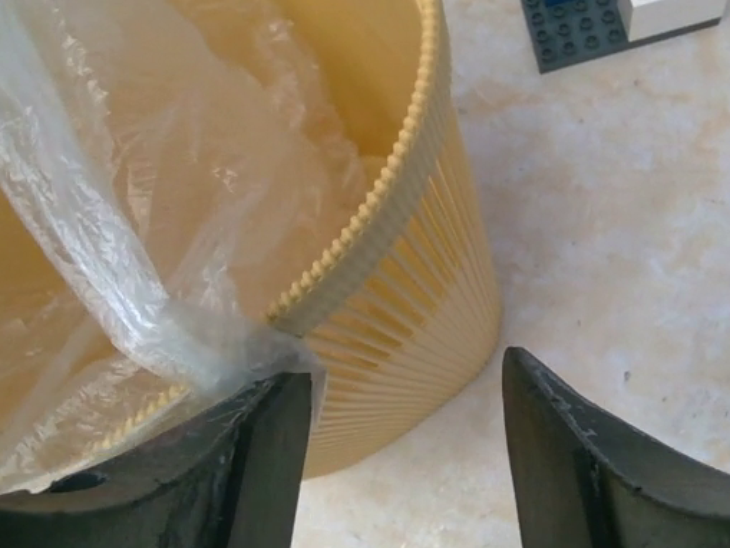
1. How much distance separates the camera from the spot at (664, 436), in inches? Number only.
14.2
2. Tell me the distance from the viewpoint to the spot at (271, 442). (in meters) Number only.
0.105
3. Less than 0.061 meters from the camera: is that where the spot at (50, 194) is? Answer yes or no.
No.
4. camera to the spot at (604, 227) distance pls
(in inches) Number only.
15.9
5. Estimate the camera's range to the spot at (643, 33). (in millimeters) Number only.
415
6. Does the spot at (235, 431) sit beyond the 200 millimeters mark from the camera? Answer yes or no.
No.
